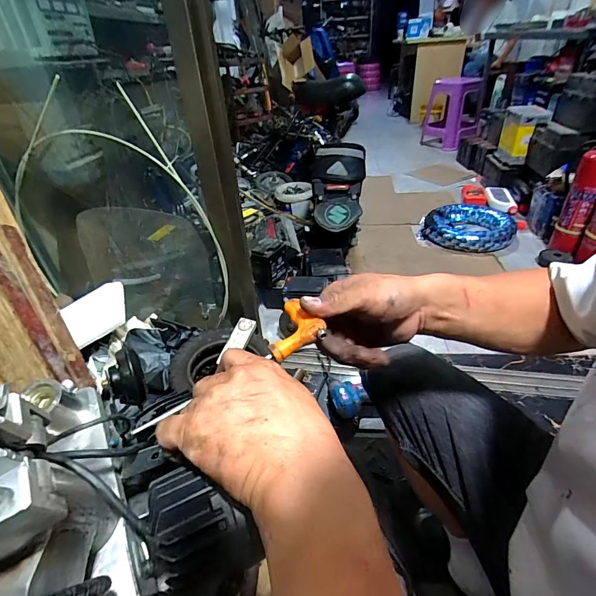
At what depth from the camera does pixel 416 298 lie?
36.4cm

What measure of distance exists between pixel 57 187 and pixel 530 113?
2.12 m

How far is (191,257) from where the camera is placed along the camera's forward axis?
1.19 metres

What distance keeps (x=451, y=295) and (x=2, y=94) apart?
1261 mm

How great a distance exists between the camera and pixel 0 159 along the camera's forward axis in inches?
37.42

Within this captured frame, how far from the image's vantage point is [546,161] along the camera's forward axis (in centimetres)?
168.2

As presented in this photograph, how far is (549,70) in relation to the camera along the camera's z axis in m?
2.17

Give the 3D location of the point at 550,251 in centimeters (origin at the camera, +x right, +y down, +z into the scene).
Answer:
(102.2, -18.9, 144.1)

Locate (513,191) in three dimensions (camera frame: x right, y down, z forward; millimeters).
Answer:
(1190, -586, 1971)

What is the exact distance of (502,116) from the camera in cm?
232.0

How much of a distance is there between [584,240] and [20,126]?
6.324ft

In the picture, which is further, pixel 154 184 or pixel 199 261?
pixel 154 184

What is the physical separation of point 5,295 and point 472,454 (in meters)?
0.91

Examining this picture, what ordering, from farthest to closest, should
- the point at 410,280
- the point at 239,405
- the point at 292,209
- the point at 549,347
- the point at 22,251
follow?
the point at 292,209, the point at 22,251, the point at 549,347, the point at 410,280, the point at 239,405

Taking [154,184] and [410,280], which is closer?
[410,280]

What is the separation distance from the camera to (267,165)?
7.731 ft

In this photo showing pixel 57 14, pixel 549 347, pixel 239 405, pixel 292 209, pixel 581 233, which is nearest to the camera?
pixel 239 405

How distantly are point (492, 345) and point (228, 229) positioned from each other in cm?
69.4

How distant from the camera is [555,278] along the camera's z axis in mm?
411

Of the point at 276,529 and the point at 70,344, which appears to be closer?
the point at 276,529

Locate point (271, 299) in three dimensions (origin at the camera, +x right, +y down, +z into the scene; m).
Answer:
(-0.097, 0.005, 1.289)

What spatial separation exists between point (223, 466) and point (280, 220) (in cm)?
117.7

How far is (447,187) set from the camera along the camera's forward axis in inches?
89.02
